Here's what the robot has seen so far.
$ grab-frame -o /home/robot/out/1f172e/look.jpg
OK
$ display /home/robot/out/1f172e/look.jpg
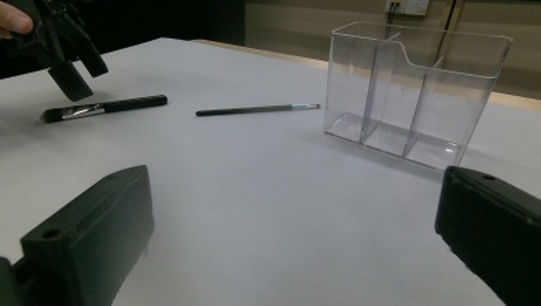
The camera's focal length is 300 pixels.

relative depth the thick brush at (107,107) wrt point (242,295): 19 cm
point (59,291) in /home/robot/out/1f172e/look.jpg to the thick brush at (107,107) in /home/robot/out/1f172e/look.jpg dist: 35 cm
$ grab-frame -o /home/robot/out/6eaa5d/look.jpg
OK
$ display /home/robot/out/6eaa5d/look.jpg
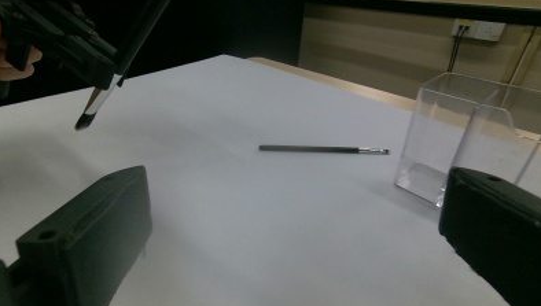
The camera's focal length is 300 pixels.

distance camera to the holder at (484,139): 22 cm
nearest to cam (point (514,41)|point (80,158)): Point (80,158)
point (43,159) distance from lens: 33 cm
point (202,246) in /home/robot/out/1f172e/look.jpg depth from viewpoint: 20 cm
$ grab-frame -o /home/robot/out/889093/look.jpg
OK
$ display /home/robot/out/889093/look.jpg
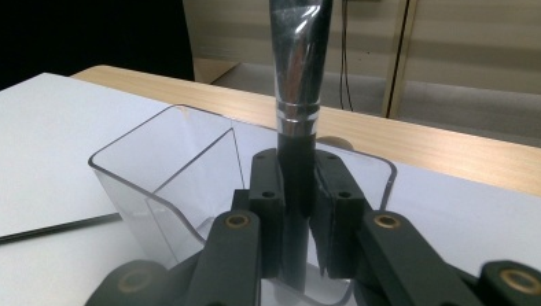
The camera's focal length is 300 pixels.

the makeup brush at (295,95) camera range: 8 cm
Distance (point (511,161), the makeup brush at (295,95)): 31 cm
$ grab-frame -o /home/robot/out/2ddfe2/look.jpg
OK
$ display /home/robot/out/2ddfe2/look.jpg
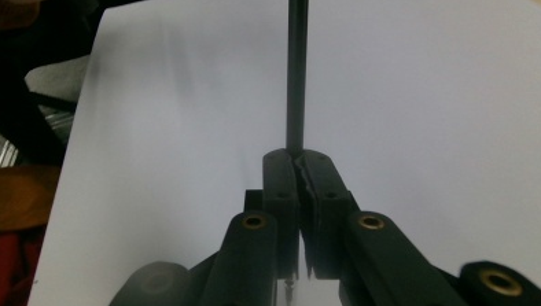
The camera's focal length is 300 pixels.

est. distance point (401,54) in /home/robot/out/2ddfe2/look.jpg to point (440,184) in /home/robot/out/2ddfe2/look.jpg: 15 cm
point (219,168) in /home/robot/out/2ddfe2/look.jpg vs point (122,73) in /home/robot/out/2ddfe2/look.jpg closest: Point (219,168) in /home/robot/out/2ddfe2/look.jpg
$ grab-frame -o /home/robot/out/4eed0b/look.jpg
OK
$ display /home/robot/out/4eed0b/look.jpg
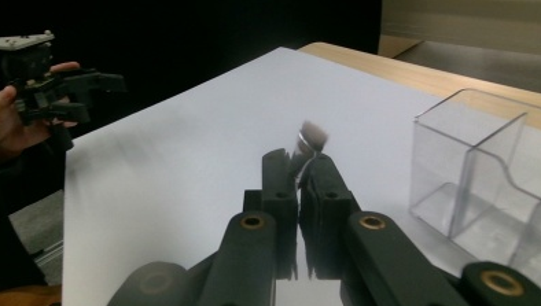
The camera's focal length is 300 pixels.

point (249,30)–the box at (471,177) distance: 94 cm
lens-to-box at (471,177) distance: 19 cm
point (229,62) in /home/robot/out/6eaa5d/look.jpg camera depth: 64 cm
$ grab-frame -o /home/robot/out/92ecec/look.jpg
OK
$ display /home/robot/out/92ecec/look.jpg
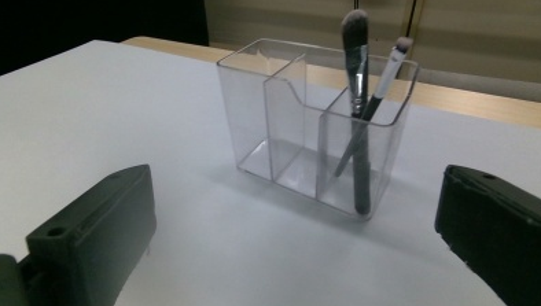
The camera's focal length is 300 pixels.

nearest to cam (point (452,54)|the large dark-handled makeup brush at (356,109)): The large dark-handled makeup brush at (356,109)
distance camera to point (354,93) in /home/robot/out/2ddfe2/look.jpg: 28 cm
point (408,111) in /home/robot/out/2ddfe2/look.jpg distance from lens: 25 cm
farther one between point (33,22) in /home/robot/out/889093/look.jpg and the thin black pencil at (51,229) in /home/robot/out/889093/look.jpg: Point (33,22) in /home/robot/out/889093/look.jpg
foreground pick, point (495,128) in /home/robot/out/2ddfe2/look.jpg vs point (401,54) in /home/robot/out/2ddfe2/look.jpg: Point (495,128) in /home/robot/out/2ddfe2/look.jpg
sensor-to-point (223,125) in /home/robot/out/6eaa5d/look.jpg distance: 40 cm
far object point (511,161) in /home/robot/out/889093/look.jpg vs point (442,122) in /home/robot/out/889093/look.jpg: Point (442,122) in /home/robot/out/889093/look.jpg
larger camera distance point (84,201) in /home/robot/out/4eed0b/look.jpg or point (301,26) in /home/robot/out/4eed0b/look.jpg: Point (301,26) in /home/robot/out/4eed0b/look.jpg
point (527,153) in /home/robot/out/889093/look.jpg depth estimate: 29 cm
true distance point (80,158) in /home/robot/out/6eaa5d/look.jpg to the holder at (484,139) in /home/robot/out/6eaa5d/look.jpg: 39 cm
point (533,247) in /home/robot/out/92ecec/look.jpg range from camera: 6 cm
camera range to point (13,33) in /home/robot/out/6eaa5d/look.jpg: 20 cm
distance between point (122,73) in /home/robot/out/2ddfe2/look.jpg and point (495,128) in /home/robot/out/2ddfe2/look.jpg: 37 cm
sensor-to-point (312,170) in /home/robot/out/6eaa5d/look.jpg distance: 31 cm
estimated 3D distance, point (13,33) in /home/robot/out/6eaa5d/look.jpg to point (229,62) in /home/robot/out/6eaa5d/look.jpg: 46 cm
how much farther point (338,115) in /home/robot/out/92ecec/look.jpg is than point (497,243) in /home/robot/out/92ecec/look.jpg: 11 cm
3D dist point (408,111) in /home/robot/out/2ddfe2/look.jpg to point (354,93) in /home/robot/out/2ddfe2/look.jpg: 5 cm
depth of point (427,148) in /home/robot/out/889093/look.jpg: 31 cm
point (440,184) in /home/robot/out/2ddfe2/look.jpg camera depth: 21 cm
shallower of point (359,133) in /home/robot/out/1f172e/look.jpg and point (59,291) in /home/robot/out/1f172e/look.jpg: Point (59,291) in /home/robot/out/1f172e/look.jpg
